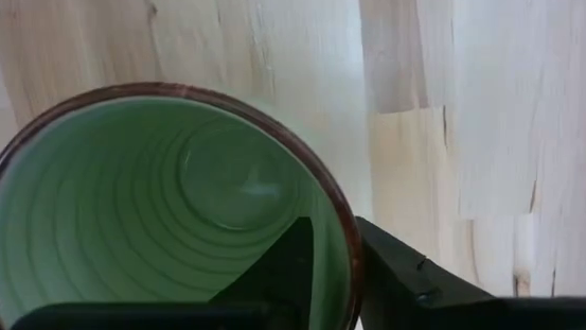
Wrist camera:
At what distance from the camera does the spot at pixel (465, 270) appear? Answer: Roughly 19 cm.
Looking at this photo, is the spot at pixel (217, 244) or the spot at pixel (3, 310) farther from where the picture was taken? Answer: The spot at pixel (217, 244).
Depth estimate for the spot at pixel (20, 30), please. Answer: Roughly 16 cm.
How much distance lies between the spot at pixel (199, 66) and the spot at pixel (48, 42), point to point? Answer: Roughly 7 cm.
distance from the spot at pixel (188, 145) to the spot at pixel (217, 244)? Answer: Roughly 5 cm.
What depth does the camera see the spot at pixel (199, 66) at? Answer: Roughly 17 cm.
What depth does the camera see the spot at pixel (188, 145) at? Answer: Roughly 17 cm.
Would the spot at pixel (48, 42) be more than 8 cm from the camera in this shot? Yes or no? Answer: Yes.
